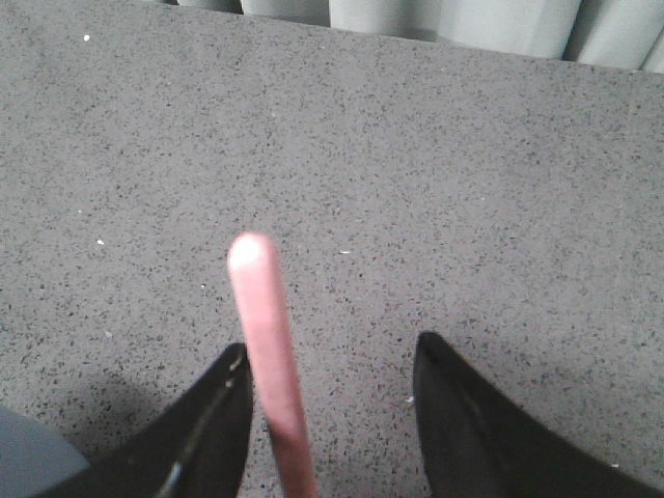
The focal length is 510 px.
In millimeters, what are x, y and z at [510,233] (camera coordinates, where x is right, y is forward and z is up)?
(111, 314, 2)

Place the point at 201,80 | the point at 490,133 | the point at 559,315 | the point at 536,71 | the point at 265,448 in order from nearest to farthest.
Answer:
1. the point at 265,448
2. the point at 559,315
3. the point at 490,133
4. the point at 536,71
5. the point at 201,80

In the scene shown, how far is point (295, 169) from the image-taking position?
355mm

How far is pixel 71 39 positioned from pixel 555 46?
40.0 cm

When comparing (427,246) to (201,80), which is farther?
(201,80)

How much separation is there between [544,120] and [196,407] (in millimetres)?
338

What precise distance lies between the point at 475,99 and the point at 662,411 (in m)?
0.23

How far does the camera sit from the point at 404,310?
0.29 m

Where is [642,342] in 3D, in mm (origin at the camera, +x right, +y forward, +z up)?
(167, 274, -56)

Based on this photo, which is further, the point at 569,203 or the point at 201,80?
the point at 201,80

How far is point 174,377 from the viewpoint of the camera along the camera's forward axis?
28.7cm

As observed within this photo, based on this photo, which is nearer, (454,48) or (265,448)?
(265,448)

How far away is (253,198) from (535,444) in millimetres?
291

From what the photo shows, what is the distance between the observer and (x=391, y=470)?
25.3cm

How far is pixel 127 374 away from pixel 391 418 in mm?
150

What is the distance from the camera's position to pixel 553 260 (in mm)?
302

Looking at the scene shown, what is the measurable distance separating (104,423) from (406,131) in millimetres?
263

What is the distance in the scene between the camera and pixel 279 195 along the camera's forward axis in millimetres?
345

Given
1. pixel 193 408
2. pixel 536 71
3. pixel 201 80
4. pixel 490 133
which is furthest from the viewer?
pixel 201 80

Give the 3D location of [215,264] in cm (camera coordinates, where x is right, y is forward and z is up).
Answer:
(-7.2, 32.2, -1.7)

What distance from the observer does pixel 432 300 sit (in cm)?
29.7

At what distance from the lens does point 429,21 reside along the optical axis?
0.43 metres

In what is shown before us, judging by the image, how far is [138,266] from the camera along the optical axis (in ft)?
1.07
